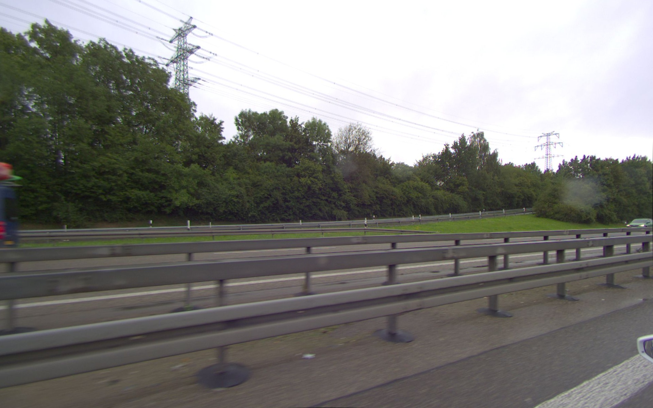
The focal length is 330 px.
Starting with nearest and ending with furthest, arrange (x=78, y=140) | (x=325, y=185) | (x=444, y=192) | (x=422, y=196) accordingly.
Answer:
(x=78, y=140)
(x=325, y=185)
(x=422, y=196)
(x=444, y=192)

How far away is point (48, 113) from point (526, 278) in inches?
1310

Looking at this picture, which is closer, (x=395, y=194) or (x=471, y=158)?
(x=395, y=194)

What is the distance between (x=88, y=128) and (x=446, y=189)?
187 ft

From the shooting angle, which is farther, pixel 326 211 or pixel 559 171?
pixel 559 171

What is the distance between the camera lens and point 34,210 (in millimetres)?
11390

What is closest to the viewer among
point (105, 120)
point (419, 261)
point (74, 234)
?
point (419, 261)

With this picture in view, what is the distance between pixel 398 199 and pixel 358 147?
11.1 metres

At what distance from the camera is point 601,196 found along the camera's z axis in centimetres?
5982

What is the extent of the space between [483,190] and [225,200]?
53.9m

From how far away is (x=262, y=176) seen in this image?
40.9 meters

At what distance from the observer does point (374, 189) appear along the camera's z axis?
171ft

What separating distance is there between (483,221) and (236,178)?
1313 inches

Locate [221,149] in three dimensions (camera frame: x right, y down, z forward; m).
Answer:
(-13.55, -6.95, 42.36)

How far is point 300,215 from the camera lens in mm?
44119

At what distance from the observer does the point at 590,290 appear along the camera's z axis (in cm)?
652

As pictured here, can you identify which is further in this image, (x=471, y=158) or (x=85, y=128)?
(x=471, y=158)

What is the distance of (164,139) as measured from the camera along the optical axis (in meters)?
34.8

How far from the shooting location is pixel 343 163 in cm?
5108

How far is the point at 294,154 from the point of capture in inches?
1757

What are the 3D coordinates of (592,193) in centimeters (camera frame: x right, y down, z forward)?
(4917, -230, 6243)

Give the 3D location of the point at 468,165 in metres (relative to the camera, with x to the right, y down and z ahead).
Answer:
(29.75, -8.36, 71.16)

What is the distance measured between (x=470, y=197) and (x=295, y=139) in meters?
43.3
